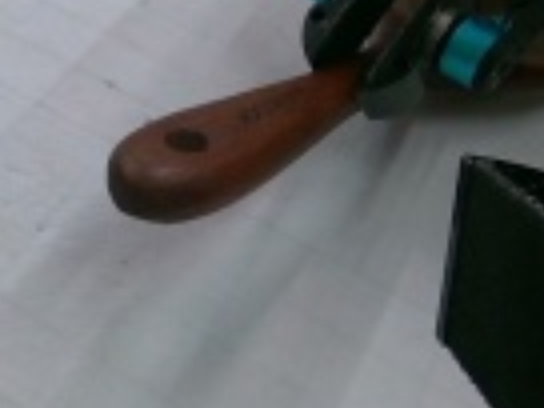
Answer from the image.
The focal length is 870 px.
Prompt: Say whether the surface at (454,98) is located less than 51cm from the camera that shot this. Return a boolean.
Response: True

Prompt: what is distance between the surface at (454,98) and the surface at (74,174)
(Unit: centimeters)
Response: 12.6cm.

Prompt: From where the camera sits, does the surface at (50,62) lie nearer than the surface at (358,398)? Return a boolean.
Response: False

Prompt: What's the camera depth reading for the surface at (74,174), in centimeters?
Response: 22.0cm.

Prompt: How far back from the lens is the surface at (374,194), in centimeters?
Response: 24.8cm.

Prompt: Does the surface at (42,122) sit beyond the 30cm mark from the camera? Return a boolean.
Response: False

